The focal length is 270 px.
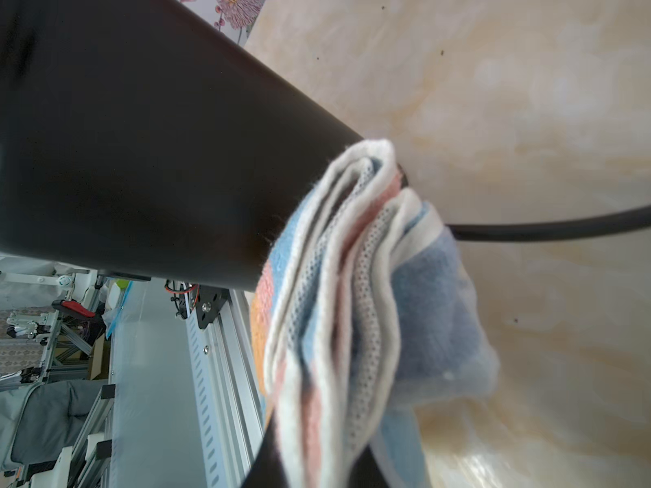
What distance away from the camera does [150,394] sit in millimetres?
470

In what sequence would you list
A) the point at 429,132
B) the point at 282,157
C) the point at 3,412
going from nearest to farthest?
the point at 282,157
the point at 429,132
the point at 3,412

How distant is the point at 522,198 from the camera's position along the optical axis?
14.7 cm

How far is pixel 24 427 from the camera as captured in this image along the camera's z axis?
1469mm

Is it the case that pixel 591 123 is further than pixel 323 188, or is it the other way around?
pixel 591 123

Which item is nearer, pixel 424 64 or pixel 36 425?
pixel 424 64

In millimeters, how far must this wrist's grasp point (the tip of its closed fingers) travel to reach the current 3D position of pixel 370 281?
47

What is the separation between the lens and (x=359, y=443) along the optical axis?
0.065 metres

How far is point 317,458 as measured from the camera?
5.8 cm

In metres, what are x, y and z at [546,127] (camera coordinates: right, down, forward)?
(0.113, -0.056, 0.145)

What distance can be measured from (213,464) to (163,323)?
0.901 feet

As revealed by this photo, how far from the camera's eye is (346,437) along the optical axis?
0.063 m

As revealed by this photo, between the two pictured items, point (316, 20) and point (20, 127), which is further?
point (316, 20)

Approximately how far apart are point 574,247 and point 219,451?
0.342 m

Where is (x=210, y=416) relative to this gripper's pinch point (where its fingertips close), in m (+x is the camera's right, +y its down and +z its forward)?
(-0.129, 0.139, 0.219)

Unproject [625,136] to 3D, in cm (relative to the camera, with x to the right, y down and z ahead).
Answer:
(13.1, -4.4, 12.5)

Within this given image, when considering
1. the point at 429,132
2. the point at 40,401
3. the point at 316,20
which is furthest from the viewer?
the point at 40,401

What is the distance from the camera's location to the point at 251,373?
11.01 inches

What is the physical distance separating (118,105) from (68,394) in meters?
2.393

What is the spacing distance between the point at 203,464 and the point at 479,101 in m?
0.414

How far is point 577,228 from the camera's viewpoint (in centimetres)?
12.7

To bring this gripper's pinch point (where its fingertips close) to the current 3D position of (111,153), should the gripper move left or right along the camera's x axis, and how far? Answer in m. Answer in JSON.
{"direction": "left", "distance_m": 0.063}

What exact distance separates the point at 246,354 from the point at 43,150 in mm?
257

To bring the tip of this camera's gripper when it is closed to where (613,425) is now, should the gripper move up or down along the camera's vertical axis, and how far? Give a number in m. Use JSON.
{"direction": "down", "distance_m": 0.018}

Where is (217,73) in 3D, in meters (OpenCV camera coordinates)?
(-0.041, -0.060, 0.099)

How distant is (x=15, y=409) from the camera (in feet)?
4.840

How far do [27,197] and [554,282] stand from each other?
0.668 ft
